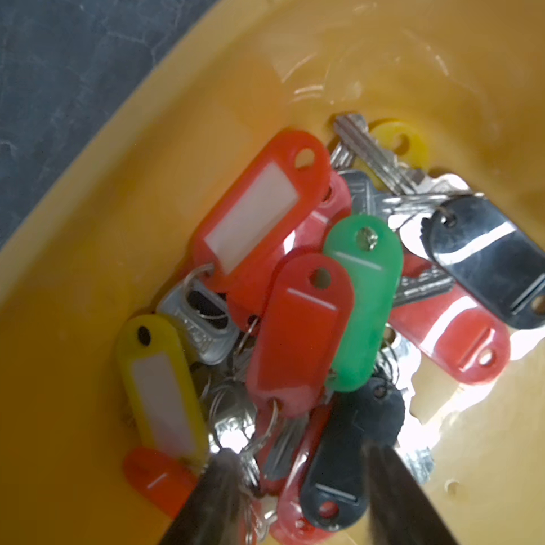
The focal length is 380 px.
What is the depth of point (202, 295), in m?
0.114
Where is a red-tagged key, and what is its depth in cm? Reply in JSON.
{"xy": [309, 307], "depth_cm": 10.4}
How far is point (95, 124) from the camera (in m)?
0.127
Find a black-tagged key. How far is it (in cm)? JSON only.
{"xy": [474, 241], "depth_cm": 11.2}
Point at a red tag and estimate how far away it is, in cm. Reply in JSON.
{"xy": [451, 328], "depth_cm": 11.4}
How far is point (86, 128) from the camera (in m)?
0.127
